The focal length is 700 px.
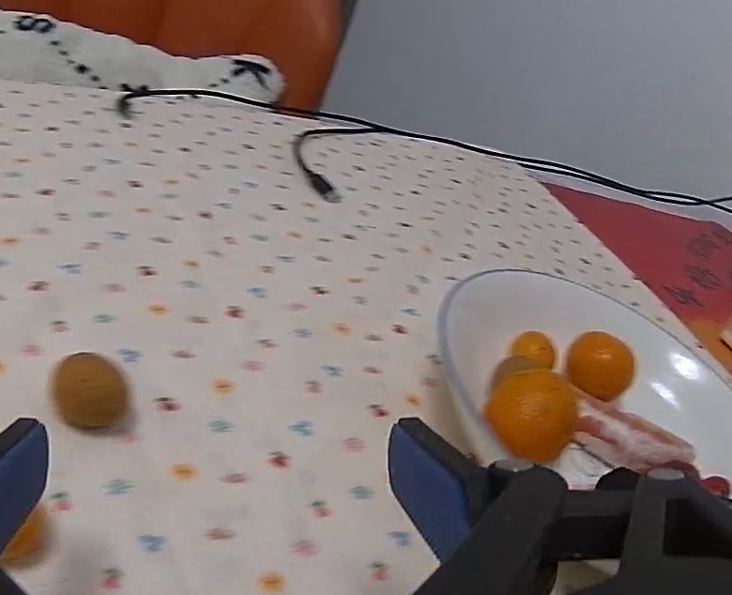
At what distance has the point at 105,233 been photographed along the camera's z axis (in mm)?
323

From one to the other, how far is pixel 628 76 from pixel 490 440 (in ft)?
3.466

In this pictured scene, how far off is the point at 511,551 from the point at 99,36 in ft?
2.751

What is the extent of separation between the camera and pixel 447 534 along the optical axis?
0.121 m

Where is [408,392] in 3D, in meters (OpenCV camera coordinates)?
(0.020, 0.043, 0.314)

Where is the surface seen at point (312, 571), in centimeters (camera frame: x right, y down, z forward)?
(-1.5, 8.8, 21.4)

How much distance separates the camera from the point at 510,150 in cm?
135.4

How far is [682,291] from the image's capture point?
60.3 centimetres

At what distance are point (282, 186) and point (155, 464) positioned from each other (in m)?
0.261

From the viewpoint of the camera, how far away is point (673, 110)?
1.045m

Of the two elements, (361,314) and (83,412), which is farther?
(361,314)

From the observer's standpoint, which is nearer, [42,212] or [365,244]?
[42,212]

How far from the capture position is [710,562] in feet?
0.238

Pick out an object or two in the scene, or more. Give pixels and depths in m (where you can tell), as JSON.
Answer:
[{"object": "white plate", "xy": [708, 380], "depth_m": 0.369}, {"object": "white cushion", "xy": [79, 56], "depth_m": 0.742}, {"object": "small brown round fruit", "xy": [90, 389], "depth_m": 0.215}, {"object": "small orange fruit", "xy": [24, 535]}]

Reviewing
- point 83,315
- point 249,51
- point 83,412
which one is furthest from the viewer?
point 249,51

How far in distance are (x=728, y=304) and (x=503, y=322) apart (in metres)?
0.417

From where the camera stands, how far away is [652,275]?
599 millimetres

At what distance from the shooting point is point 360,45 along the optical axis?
70.70 inches
